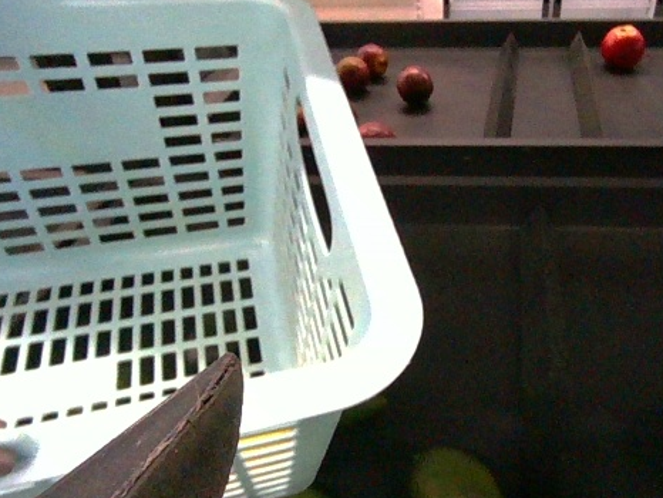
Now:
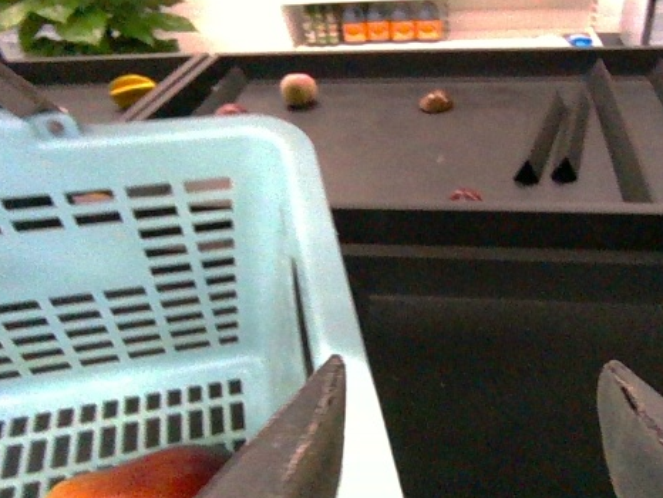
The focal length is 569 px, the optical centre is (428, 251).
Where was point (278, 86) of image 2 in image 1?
hidden
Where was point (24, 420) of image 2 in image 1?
[50, 289]
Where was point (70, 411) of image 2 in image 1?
[90, 283]
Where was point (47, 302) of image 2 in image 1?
[69, 169]
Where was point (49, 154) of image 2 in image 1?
[73, 11]
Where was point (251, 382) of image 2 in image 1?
[258, 260]
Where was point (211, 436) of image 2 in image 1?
[221, 303]
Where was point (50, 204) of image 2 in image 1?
[73, 64]
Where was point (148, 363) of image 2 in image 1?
[162, 241]
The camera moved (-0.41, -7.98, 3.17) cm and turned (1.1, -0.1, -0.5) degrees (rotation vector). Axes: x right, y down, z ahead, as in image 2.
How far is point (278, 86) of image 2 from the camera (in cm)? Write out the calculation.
In image 1: hidden, so can't triangulate
Depth by eye: about 146.0 cm
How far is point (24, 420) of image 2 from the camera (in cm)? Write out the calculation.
In image 1: (50, 289)
Lens distortion: small
Corrected for the turn = (50, 289) rotated by (-1.1, 0.1, 0.5) degrees = (51, 297)
Parallax in y = 297 - 420 = -123 px
Pixels from centre = 297 - 251 = 46 px
Depth = (focal length * move down - pixels from centre * move ahead) / parallax = (569 * (-7.98) - 46 * 3.17) / (-123) = (-4540.62 - 145.82) / (-123) = -4686.44 / (-123) = 38.1 cm
